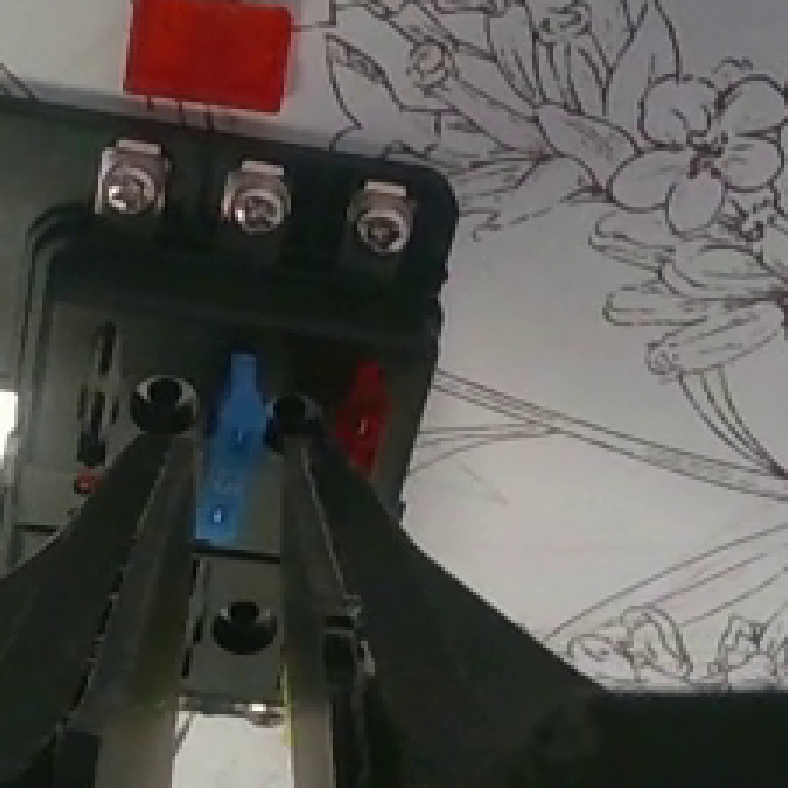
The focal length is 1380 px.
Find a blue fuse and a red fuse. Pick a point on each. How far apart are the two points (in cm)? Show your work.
Blue fuse: pixel (239, 418), depth: about 15.7 cm
Red fuse: pixel (201, 43), depth: about 16.2 cm
Gap across the image: about 4.4 cm
Depth gap = 16.2 - 15.7 = 0.5 cm
Distance = sqrt(gap across the image^2 + depth gap^2) = sqrt(4.4^2 + 0.5^2) = 4.4 cm
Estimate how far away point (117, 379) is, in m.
0.160
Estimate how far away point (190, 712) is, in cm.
20.7
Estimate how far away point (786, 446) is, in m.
0.192
